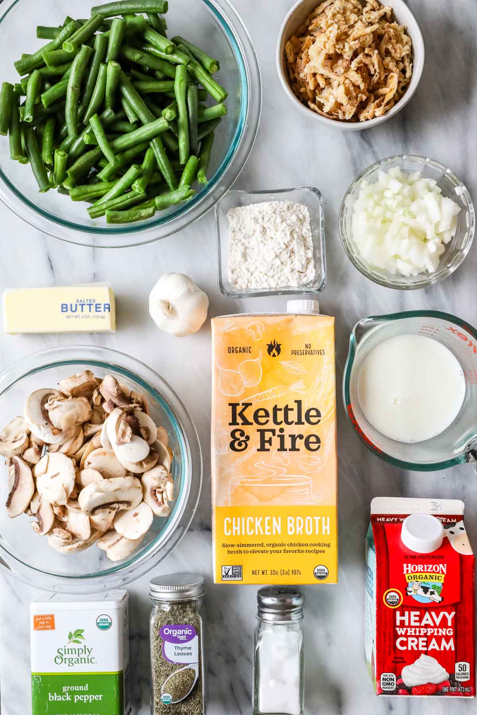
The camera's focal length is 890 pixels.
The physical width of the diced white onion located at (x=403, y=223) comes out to 0.08 m.
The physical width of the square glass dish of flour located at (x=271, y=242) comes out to 0.09 m.
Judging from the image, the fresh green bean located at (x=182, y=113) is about 0.07 m long.
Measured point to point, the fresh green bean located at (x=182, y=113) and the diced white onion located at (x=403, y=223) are 0.19 m apart.
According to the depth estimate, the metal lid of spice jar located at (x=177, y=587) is 0.68 m from the camera.
